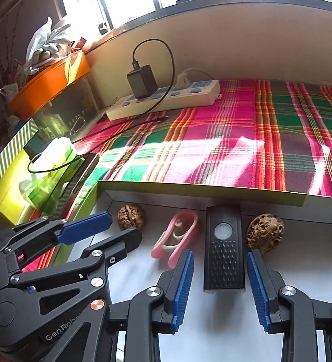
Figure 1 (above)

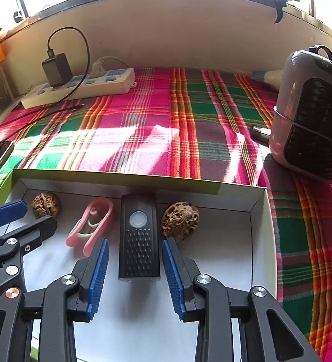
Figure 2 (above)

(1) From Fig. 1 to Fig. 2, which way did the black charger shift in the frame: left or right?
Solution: left
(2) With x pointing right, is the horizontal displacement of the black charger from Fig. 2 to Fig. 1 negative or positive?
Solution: positive
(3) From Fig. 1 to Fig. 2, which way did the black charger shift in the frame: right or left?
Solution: left
